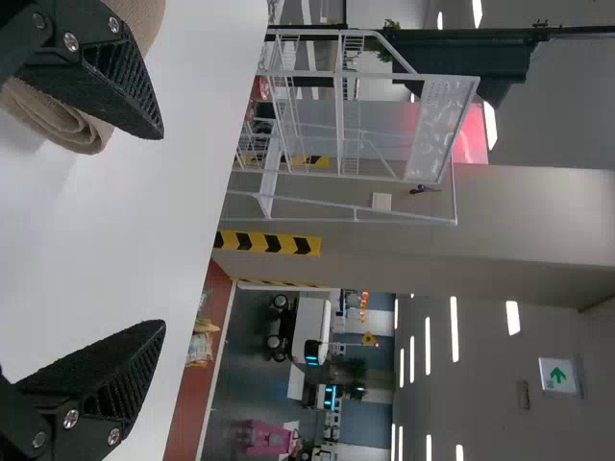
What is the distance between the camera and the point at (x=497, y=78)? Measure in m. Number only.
2.030
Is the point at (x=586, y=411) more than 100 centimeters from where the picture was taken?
yes
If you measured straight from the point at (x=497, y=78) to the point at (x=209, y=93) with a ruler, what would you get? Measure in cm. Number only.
194.2
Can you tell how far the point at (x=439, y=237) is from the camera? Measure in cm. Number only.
228.5
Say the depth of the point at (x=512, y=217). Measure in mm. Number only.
2290
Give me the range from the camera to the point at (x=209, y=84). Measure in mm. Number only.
594
